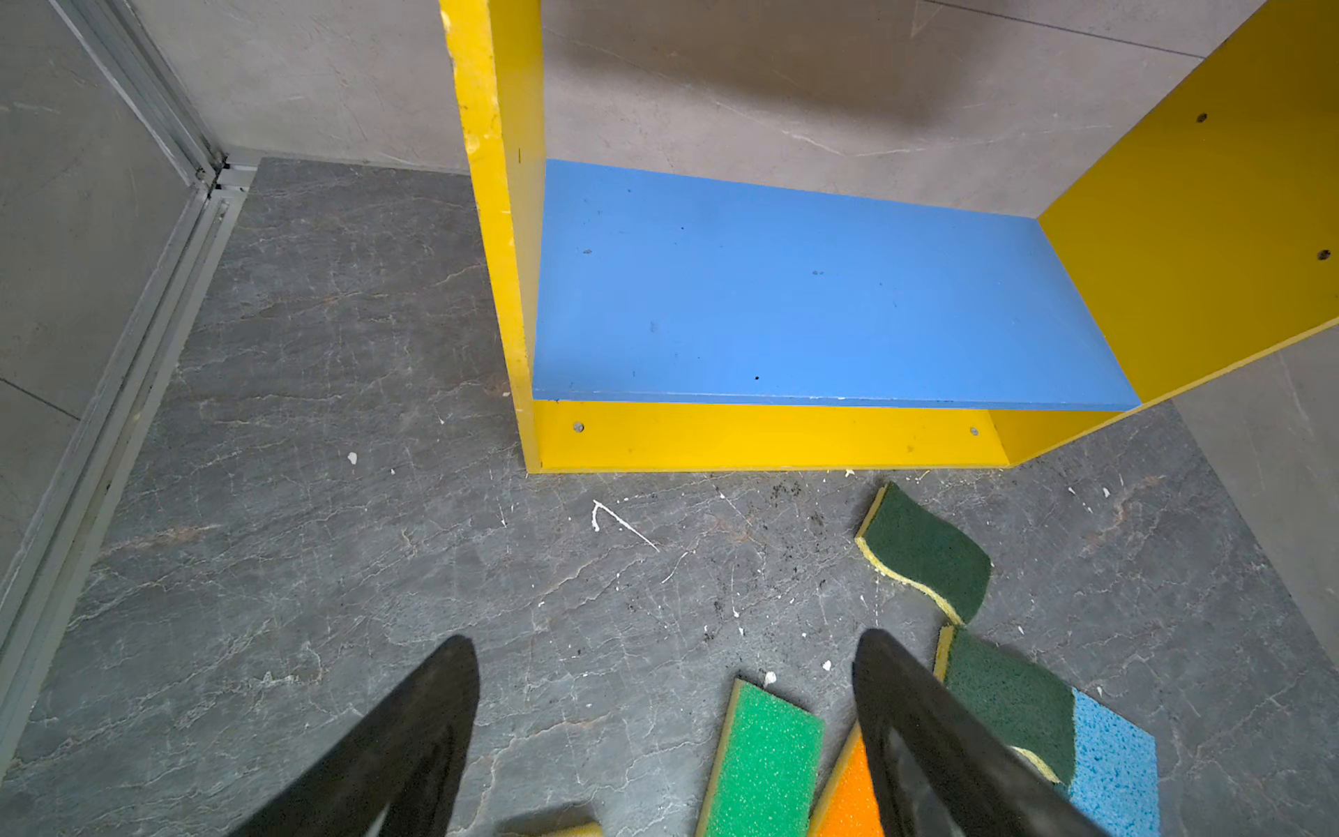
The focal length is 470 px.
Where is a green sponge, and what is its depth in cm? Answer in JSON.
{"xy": [913, 547], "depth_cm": 42.3}
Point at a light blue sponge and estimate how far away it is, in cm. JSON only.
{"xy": [1113, 789], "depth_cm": 37.3}
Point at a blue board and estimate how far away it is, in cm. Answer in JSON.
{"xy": [718, 291], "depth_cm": 35.3}
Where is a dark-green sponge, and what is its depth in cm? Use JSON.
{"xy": [1006, 690], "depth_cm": 38.5}
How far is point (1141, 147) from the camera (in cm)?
39.3
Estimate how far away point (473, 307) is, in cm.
47.4
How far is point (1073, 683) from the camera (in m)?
0.422
